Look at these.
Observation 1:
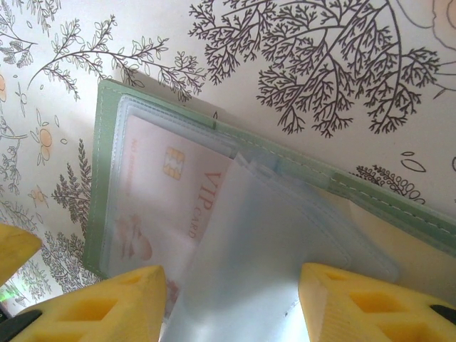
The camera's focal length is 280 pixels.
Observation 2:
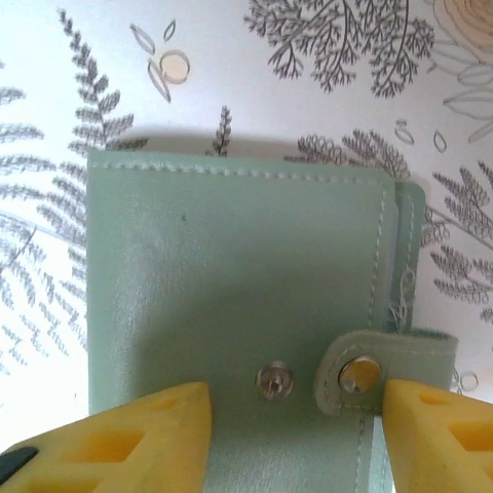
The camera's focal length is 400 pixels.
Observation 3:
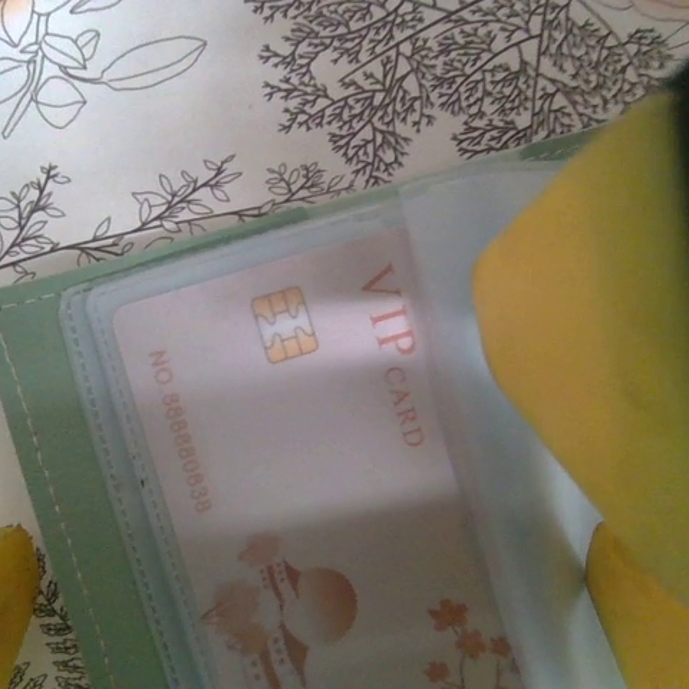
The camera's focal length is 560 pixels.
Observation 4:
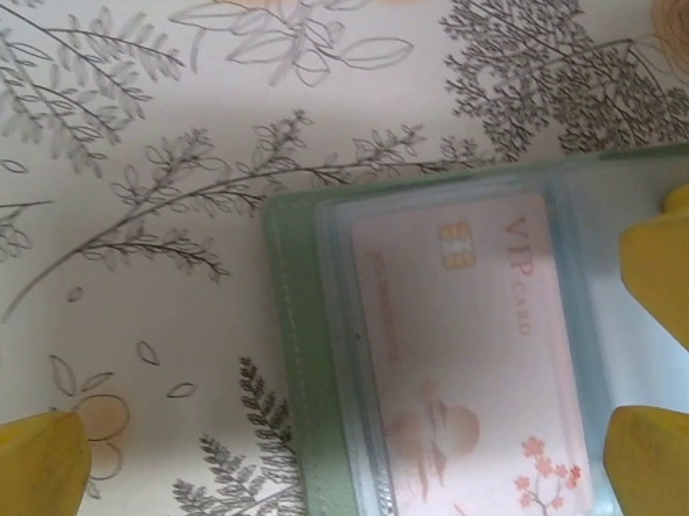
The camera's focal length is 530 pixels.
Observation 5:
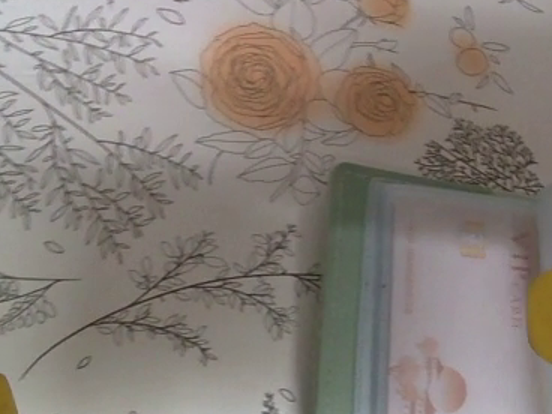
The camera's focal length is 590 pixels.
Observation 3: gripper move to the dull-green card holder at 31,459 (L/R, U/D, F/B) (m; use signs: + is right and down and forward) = [-0.048, -0.013, 0.007]
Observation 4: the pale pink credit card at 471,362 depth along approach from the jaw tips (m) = 0.038
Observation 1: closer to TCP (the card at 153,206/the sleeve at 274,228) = sleeve
